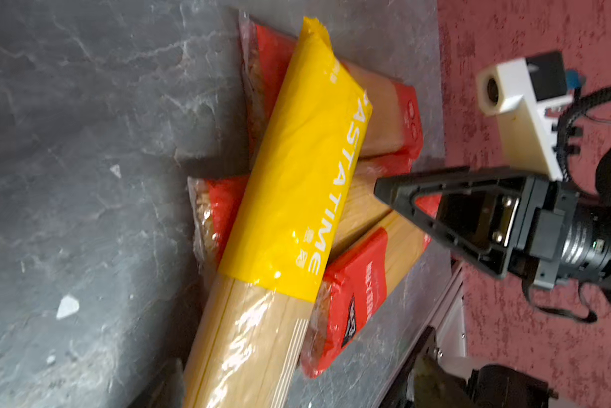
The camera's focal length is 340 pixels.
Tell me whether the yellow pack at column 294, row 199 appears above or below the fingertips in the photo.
The yellow pack at column 294, row 199 appears above the fingertips in the photo.

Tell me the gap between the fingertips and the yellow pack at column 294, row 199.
10.8 cm away.

